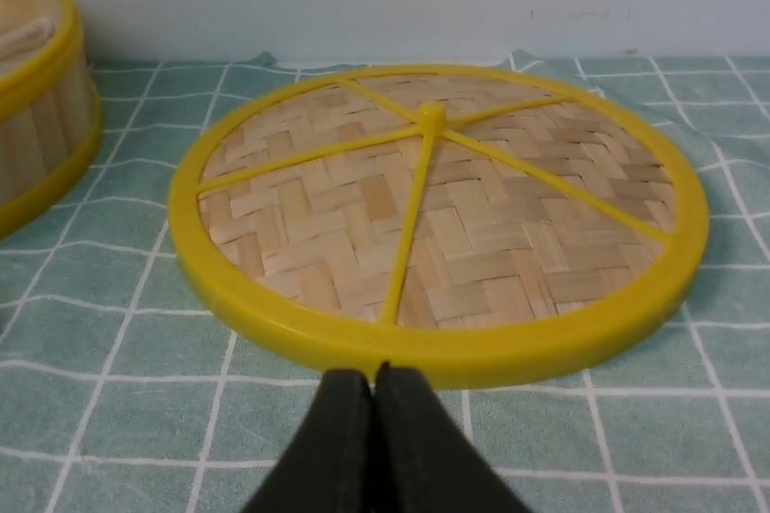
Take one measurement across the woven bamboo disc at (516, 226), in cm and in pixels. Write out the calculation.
Actual size ≈ 24.0 cm
Edges: (172, 226), (706, 226)
Size in pixels = 706 − 172 = 534 px
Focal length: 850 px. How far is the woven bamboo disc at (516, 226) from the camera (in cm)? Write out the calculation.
Distance from the camera = focal length × actual size / size in pixels = 850 × 24.0 / 534 = 38.2 cm
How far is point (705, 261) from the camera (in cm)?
38.5
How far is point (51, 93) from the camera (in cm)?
42.9
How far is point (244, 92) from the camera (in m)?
0.547
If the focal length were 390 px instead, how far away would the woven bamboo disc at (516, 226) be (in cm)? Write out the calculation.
Distance from the camera = focal length × actual size / size in pixels = 390 × 24.0 / 534 = 17.5 cm
